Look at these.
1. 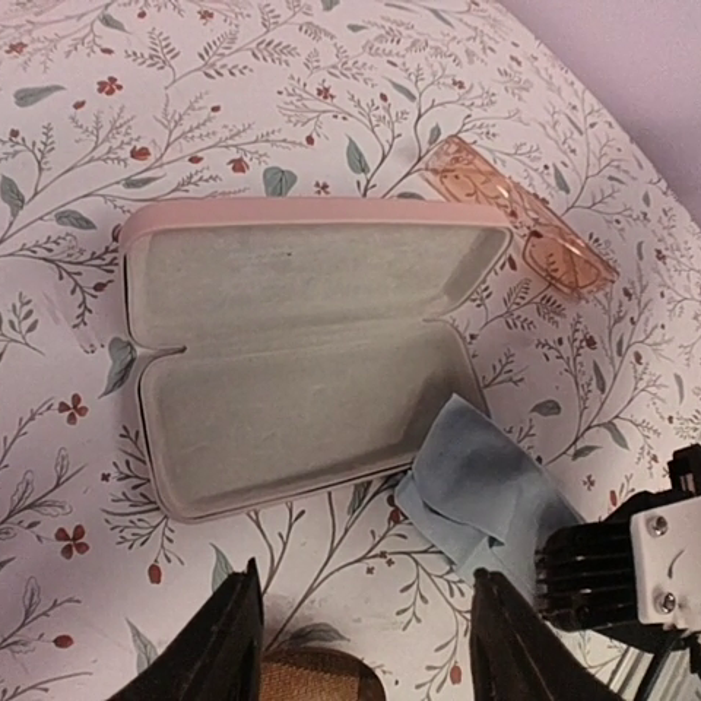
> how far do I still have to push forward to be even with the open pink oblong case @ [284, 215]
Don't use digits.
Four inches.
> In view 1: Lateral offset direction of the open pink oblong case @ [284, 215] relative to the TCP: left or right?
Left.
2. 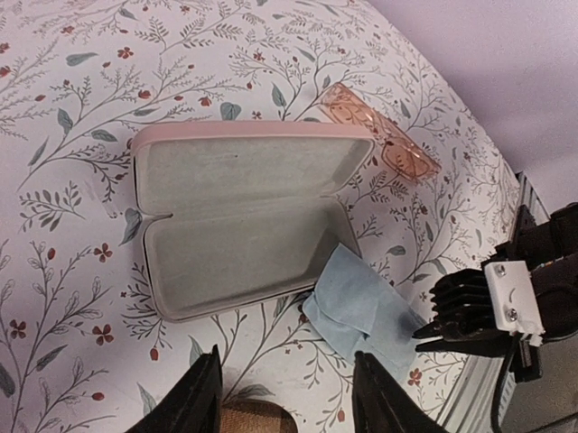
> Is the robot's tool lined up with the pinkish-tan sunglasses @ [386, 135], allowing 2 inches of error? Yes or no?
No.
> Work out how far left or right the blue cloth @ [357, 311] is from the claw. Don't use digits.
Two inches right.
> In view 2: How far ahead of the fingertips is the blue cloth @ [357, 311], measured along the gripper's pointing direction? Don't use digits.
Four inches.
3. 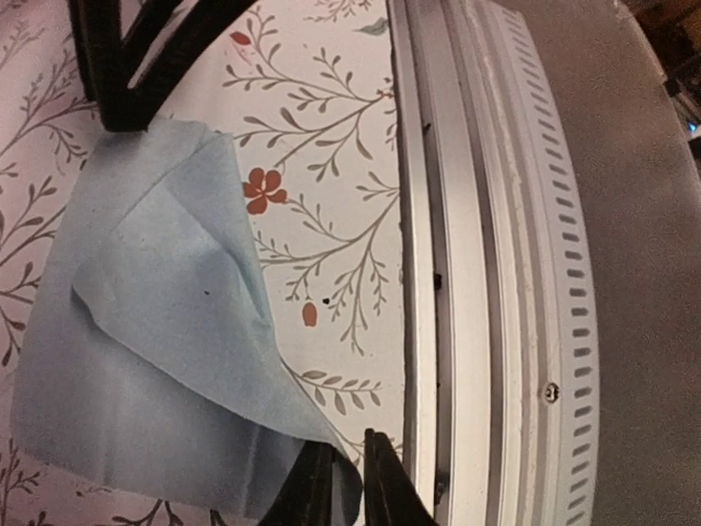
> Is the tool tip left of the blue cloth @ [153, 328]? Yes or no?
No.
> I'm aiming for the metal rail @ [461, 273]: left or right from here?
Right.
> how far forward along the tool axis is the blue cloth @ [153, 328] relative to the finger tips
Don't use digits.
One inch.
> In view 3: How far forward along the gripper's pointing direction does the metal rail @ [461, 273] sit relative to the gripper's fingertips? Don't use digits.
Three inches.
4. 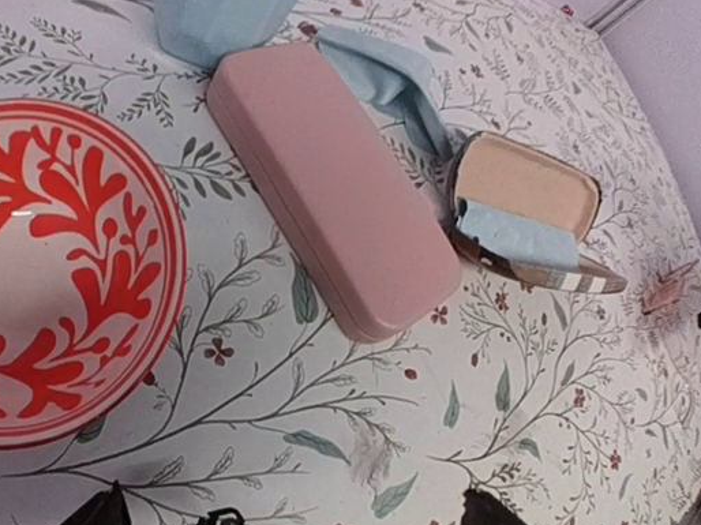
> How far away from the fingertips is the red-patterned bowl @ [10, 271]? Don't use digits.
Five inches.
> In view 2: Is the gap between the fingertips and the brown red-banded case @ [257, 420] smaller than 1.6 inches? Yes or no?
No.
